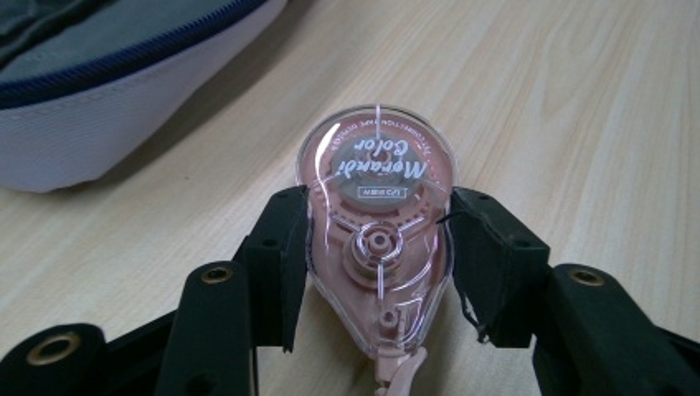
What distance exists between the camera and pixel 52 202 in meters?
0.14

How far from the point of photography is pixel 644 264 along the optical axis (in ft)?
0.40

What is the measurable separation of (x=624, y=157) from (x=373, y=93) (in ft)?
0.35

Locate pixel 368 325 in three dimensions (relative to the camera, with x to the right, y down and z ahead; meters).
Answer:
(0.004, 0.031, 0.086)

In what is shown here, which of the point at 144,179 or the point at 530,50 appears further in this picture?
the point at 530,50

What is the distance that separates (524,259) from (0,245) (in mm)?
168

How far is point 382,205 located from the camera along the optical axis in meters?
0.10

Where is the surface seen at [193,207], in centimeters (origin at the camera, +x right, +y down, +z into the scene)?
(-5.8, 0.3, 13.4)

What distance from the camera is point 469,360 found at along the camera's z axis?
107mm

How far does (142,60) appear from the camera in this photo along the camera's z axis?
0.355 ft

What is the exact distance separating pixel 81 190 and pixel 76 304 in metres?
0.05

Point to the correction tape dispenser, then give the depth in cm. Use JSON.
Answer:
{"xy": [378, 240], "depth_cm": 9.1}

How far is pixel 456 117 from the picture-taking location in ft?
0.52

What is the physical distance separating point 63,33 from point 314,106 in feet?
0.44

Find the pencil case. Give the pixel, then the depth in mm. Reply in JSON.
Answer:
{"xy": [106, 91], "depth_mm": 108}

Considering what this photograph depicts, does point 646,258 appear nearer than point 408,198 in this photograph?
No

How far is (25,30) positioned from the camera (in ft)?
0.56

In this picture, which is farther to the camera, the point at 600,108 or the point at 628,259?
the point at 600,108

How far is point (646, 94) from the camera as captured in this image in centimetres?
16.4
